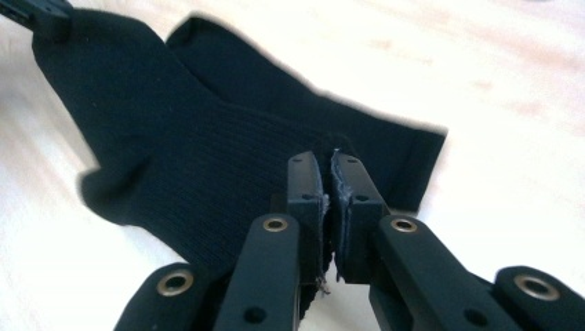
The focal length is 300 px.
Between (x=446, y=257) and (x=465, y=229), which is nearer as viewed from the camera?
(x=446, y=257)

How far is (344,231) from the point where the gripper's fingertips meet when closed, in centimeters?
3.5

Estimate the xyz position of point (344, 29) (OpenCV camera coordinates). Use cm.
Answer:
(5.0, -13.1, 28.9)

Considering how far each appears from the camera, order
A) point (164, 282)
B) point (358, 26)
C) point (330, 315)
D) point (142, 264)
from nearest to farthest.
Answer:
1. point (164, 282)
2. point (330, 315)
3. point (142, 264)
4. point (358, 26)

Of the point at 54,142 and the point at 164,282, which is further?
the point at 54,142

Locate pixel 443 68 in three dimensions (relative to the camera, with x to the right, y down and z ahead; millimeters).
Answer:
(127, -81, 250)

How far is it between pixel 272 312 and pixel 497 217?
18.4 centimetres

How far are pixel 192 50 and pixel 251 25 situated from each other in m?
0.07

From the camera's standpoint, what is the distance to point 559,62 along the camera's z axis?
0.24 m

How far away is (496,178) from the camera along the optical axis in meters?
0.19

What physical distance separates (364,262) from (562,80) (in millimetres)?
264

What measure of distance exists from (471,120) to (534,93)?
2.35 inches

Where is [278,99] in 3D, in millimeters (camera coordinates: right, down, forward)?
(-11, -53, 244)

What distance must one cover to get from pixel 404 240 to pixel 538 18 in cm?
32.9

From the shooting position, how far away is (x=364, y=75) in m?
0.25

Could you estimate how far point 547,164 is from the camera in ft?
0.65

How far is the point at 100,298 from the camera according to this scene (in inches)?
6.85

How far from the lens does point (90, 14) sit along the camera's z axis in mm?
211

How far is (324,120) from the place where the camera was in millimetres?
228

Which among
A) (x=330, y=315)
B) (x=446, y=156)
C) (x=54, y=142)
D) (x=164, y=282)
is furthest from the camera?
(x=54, y=142)

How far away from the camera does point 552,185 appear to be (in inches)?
7.43

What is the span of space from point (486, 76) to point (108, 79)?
0.28 meters

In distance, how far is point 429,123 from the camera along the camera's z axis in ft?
0.73

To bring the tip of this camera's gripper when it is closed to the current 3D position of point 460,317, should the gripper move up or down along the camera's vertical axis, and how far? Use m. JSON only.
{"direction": "down", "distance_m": 0.017}

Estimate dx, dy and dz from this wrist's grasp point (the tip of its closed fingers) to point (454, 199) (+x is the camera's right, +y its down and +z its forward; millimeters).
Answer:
(94, 15, 77)

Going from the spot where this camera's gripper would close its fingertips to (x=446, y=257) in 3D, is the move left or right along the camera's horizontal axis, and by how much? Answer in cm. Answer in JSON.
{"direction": "right", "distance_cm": 2.2}
